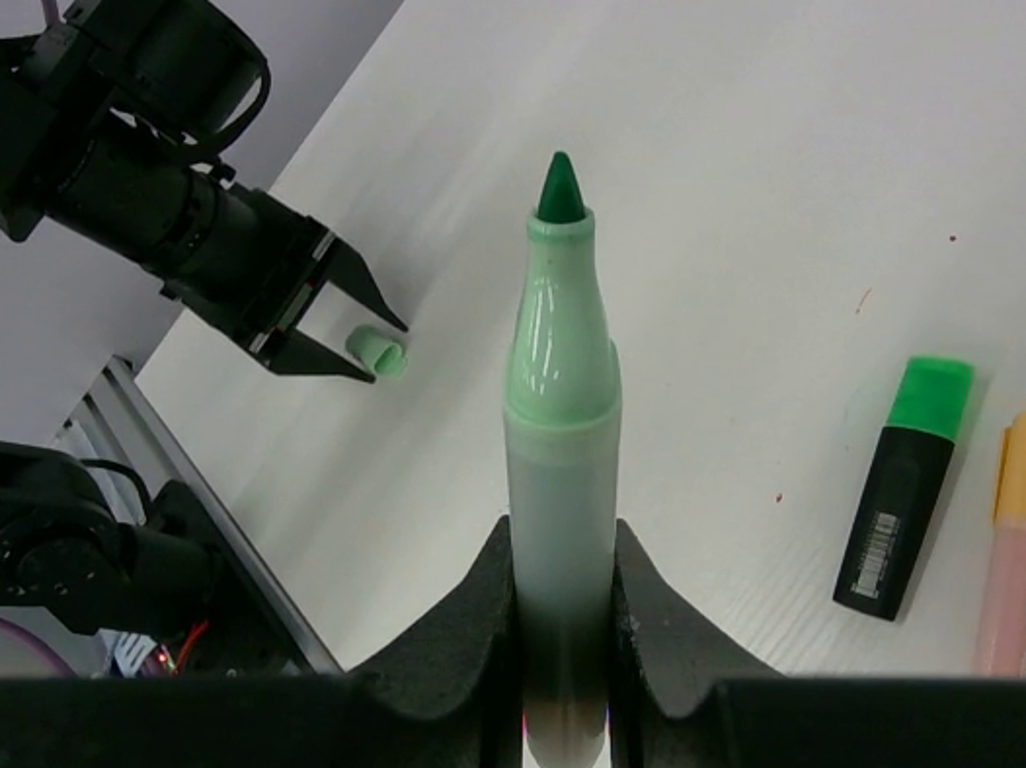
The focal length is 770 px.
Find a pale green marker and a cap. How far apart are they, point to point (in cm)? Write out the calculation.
Pale green marker: at (564, 388), depth ~ 8.5 cm
Cap: at (933, 394), depth ~ 29.6 cm
Gap across the image ~ 14.1 cm
Depth gap = 29.6 - 8.5 = 21.1 cm
Distance = sqrt(gap across the image**2 + depth gap**2) = sqrt(14.1**2 + 21.1**2) = 25.4 cm
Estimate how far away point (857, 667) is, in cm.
28.7
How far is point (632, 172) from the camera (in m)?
0.443
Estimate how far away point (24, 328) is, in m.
0.638
